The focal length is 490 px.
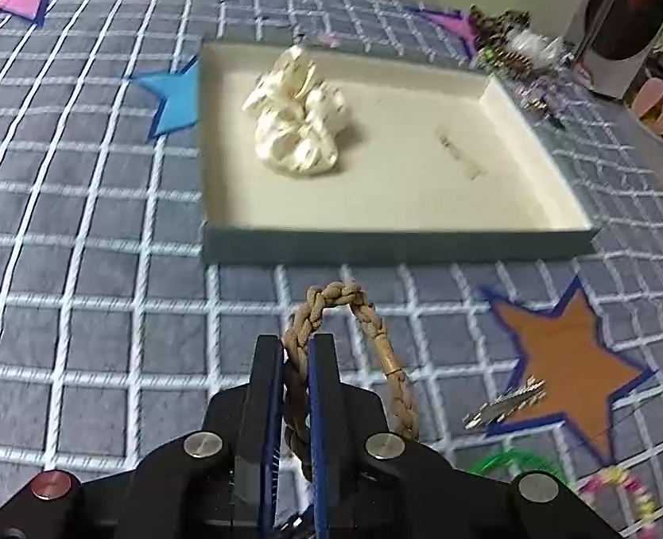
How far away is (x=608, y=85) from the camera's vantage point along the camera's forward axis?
188.4 centimetres

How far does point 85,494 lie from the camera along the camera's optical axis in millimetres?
70

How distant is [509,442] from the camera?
0.829 feet

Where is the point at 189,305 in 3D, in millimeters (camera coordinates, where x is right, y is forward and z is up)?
(-76, 255, -20)

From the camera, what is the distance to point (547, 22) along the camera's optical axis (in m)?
1.29

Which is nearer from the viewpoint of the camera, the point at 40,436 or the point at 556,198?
the point at 40,436

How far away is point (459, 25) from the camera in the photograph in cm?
60.5

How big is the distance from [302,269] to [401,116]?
195mm

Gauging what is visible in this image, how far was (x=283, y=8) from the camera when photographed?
50.2 cm

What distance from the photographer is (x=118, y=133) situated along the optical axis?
31.9 cm

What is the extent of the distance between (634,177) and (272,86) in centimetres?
41.8

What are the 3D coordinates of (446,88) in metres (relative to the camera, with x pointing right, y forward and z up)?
(0.116, 0.452, 0.176)

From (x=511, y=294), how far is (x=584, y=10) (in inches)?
63.28

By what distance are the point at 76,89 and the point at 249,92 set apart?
0.474 feet

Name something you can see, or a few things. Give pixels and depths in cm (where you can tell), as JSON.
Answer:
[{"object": "cream scrunchie", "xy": [299, 115], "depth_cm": 33.3}, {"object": "tan braided bracelet", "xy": [375, 339]}, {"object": "tray", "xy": [395, 246], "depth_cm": 29.0}, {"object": "pastel bead bracelet", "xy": [623, 480]}, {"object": "silver clip", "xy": [505, 401], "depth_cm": 26.5}, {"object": "grey checked cloth", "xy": [36, 236], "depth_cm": 25.1}]

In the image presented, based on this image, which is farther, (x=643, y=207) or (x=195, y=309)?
(x=643, y=207)

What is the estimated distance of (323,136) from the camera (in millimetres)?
329

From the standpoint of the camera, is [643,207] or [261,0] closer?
[643,207]
